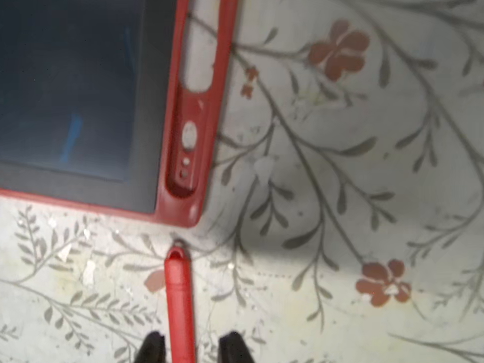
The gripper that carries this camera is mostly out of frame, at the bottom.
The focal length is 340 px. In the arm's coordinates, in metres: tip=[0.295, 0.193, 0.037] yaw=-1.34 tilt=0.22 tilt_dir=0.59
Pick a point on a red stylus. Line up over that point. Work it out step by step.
Red stylus: pixel (180, 333)
Going straight down, the gripper lands at: (205, 287)
Error right in the image ≈ -0.008 m
Error up in the image ≈ -0.018 m
Image right, in the arm's axes = (cos(yaw), sin(yaw)) = (cos(-1.34), sin(-1.34)) = (0.229, -0.973)
Image up, in the arm's axes = (-sin(yaw), cos(yaw)) = (0.973, 0.229)
Move = error right · image right + error up · image up = -0.008 · (0.229, -0.973) + (-0.018) · (0.973, 0.229) = (-0.019, 0.004) m
Target = tip + move = (0.295, 0.193) + (-0.019, 0.004) = (0.276, 0.197) m
Distance to move = √((-0.019)² + 0.004²) = 0.019 m
Lined up to begin with (within 0.02 m)? 0.019 < 0.02, so yes
